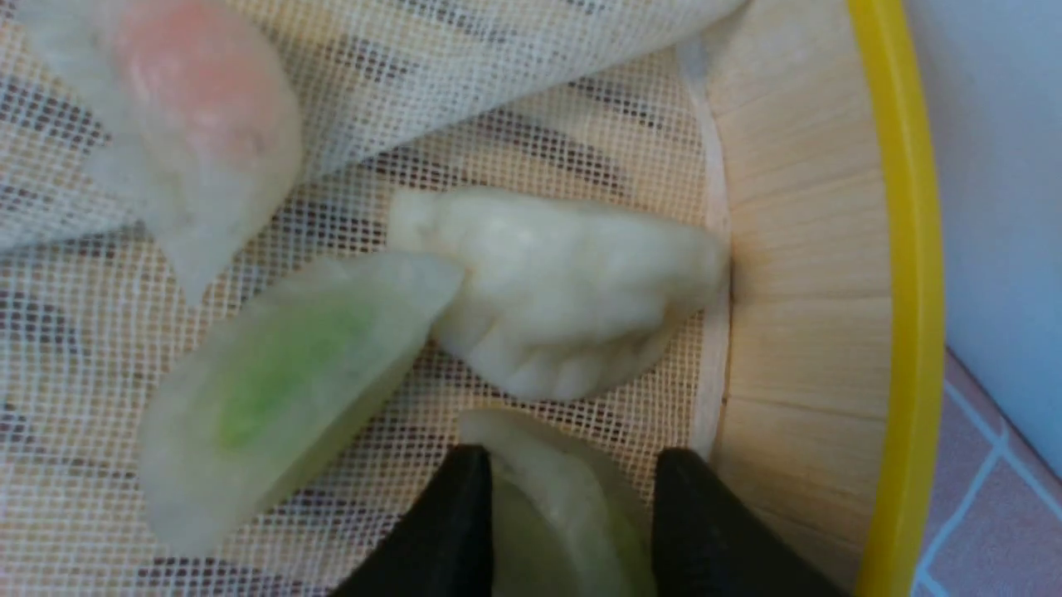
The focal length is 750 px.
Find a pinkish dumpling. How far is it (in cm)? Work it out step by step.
Position in the image: (168, 63)
Opposite edges: (87, 161), (285, 73)
Span in pixels = √((285 - 87)² + (161 - 73)²) = 217 px
True span ≈ 2.8 cm
Depth = focal length · true span / span in pixels = 750 · 2.8 / 217 = 9.7 cm
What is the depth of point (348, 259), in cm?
10.9
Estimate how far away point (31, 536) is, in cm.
9.9
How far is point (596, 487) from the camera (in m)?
0.108
